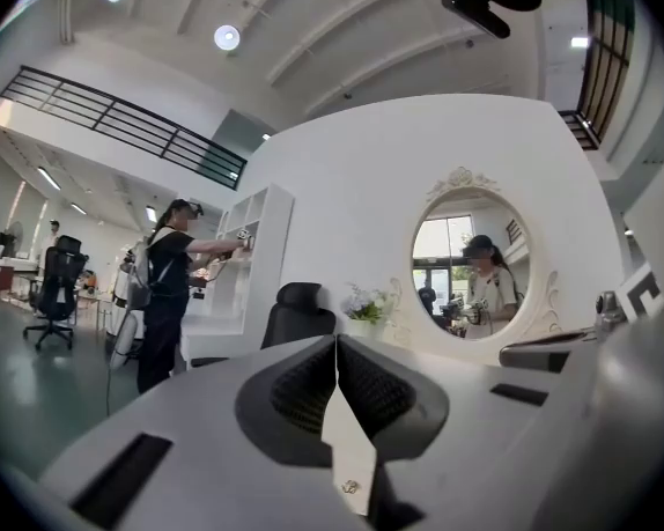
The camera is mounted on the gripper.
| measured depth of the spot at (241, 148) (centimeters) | 315.1 |
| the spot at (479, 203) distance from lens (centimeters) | 56.1 |
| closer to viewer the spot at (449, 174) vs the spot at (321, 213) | spot at (449, 174) |
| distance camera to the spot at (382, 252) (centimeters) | 75.8 |
